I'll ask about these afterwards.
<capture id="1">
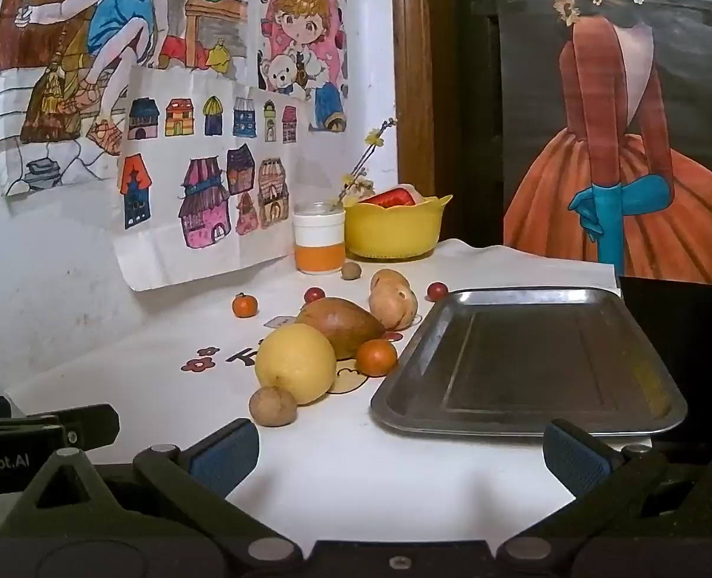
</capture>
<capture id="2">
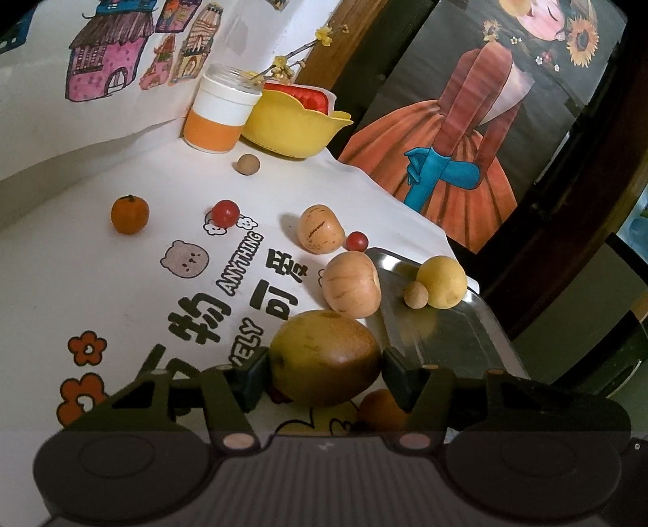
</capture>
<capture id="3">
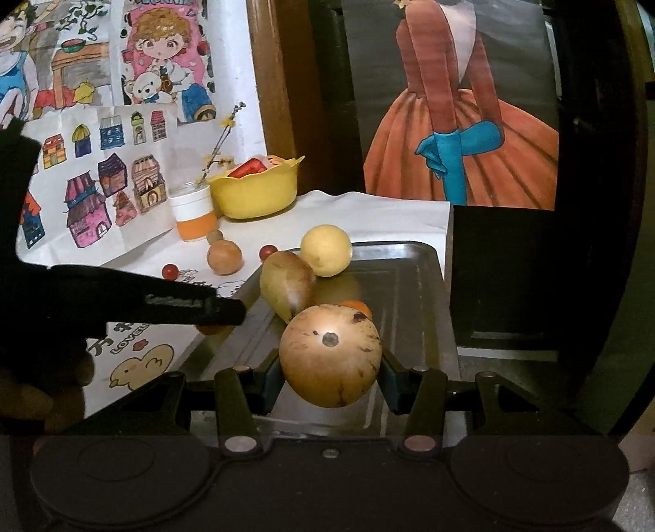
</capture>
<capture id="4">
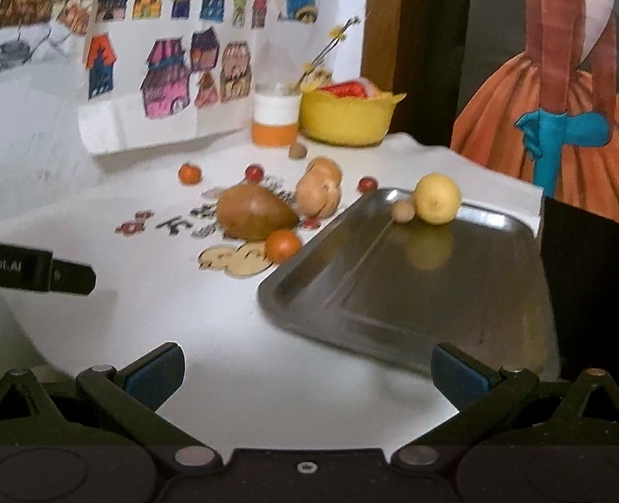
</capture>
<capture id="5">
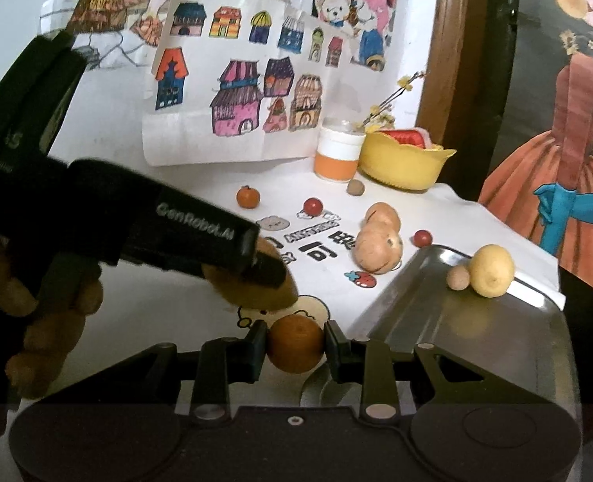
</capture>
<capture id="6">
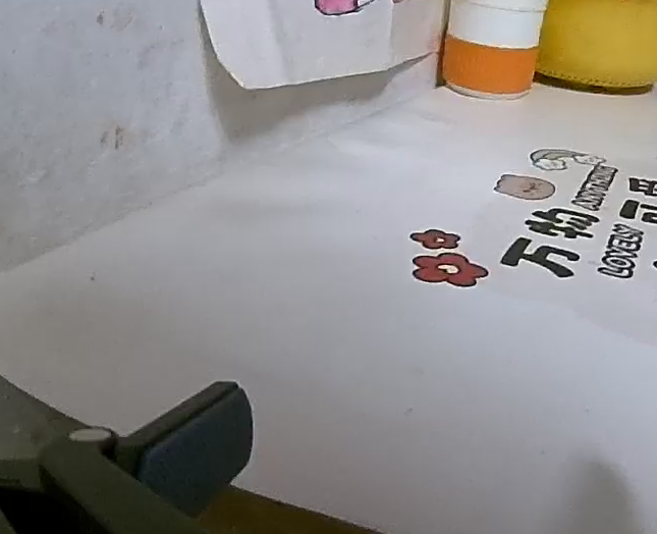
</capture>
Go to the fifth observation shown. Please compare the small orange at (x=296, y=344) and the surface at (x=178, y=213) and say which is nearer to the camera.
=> the surface at (x=178, y=213)
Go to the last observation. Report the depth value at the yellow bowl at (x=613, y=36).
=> approximately 60.3 cm
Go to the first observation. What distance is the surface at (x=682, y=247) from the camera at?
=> approximately 82.7 cm
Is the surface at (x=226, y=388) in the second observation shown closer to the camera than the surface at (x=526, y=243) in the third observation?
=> yes
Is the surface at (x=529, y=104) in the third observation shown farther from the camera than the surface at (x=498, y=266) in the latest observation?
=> yes
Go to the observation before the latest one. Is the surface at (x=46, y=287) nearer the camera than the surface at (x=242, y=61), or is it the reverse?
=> the surface at (x=46, y=287)
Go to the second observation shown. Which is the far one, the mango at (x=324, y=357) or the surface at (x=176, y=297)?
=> the surface at (x=176, y=297)
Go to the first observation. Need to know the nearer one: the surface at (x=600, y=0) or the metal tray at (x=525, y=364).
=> the metal tray at (x=525, y=364)
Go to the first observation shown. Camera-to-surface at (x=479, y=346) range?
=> approximately 38.2 cm
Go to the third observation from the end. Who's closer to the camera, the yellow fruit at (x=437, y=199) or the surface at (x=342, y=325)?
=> the surface at (x=342, y=325)
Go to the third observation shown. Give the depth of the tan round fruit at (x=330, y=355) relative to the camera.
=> approximately 11.5 cm
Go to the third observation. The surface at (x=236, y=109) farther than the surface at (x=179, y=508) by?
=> approximately 47.4 cm
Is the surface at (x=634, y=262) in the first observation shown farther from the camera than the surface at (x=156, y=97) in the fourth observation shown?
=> yes
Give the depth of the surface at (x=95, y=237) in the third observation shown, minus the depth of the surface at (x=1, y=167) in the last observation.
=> 11.0 cm
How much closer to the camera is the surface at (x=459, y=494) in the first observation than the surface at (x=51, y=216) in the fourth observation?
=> 16.0 cm
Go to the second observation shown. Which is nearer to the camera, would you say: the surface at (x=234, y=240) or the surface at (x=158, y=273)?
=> the surface at (x=158, y=273)
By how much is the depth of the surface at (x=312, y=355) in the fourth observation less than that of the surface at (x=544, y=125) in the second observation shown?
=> 45.0 cm
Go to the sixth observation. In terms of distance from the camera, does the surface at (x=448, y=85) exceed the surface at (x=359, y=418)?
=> yes
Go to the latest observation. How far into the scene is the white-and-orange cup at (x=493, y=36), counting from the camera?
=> approximately 57.4 cm
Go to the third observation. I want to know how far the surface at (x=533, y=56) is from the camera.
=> approximately 52.5 cm
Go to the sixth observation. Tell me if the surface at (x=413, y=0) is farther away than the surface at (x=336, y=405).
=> yes
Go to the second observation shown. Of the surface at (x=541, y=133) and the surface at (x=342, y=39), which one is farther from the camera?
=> the surface at (x=541, y=133)
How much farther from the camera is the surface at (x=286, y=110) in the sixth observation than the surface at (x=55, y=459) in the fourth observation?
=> 38.3 cm
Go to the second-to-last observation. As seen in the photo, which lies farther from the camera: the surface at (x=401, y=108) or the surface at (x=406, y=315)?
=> the surface at (x=401, y=108)
